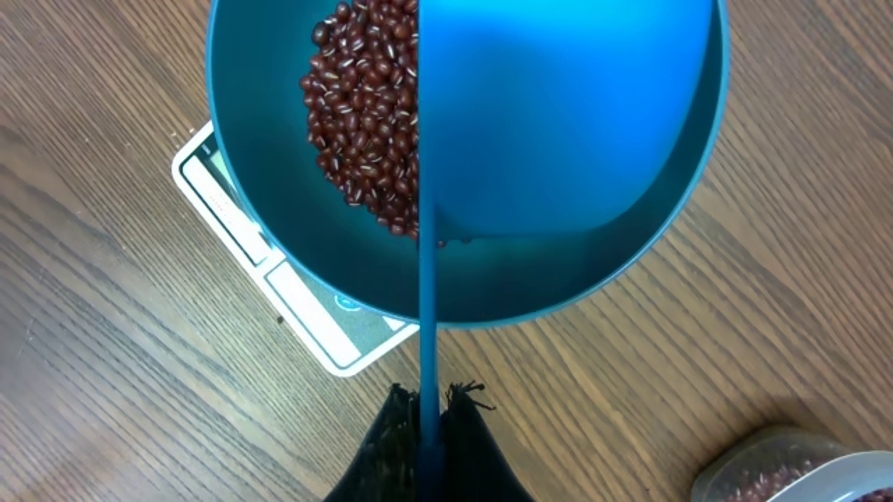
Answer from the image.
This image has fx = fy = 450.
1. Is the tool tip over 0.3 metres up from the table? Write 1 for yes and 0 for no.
0
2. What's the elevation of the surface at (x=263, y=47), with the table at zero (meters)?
0.077 metres
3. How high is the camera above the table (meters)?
0.251 metres
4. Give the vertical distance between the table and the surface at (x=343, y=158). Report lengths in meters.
0.054 metres
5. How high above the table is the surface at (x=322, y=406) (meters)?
0.000 metres
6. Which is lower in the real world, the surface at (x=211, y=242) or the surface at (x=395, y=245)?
the surface at (x=211, y=242)
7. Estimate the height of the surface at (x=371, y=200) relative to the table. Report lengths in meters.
0.052 metres
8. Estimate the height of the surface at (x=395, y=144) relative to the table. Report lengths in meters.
0.062 metres
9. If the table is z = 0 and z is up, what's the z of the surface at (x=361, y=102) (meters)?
0.062 metres
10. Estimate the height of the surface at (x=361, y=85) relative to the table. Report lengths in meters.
0.059 metres
